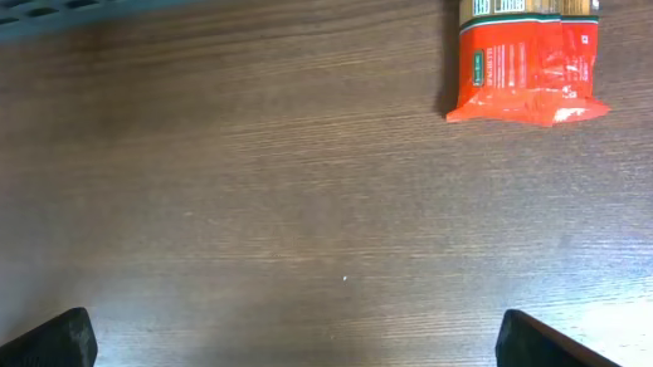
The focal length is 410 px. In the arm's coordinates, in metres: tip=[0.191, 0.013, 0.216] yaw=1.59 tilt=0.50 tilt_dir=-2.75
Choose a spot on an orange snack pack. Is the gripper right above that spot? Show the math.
Orange snack pack: at (529, 3)
Where the gripper would land: (356, 236)
Gap right in the image ≈ 0.115 m
Gap up in the image ≈ 0.160 m
Image right, in the arm's axes = (cos(yaw), sin(yaw)) = (cos(1.59), sin(1.59)) = (-0.019, 1.000)
Image up, in the arm's axes = (-sin(yaw), cos(yaw)) = (-1.000, -0.019)
Move = gap right × image right + gap up × image up = 0.115 × (-0.019, 1.000) + 0.160 × (-1.000, -0.019) = (-0.162, 0.112) m
Goal = tip + move = (0.191, 0.013) + (-0.162, 0.112) = (0.029, 0.125) m
Distance to move = √((-0.162)² + 0.112²) = 0.197 m
Lined up (within 0.02 m)? 0.197 ≥ 0.02, so no
